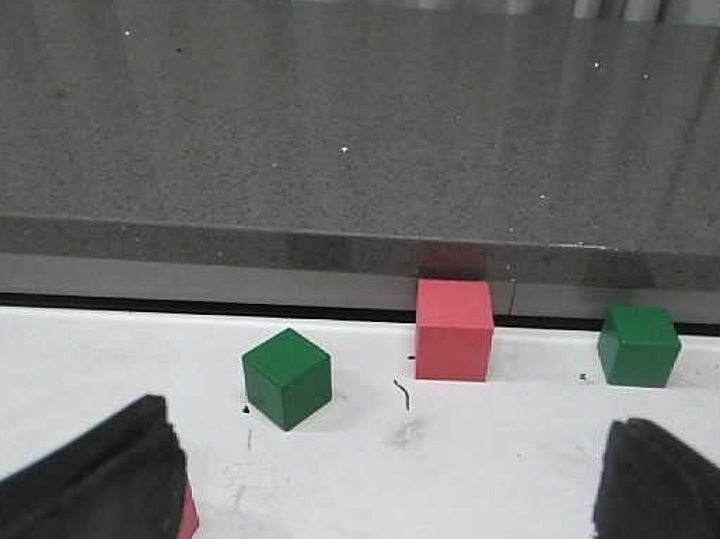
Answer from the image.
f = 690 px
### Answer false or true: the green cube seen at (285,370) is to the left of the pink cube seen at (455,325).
true

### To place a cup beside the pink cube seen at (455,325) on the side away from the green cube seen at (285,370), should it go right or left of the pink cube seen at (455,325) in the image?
right

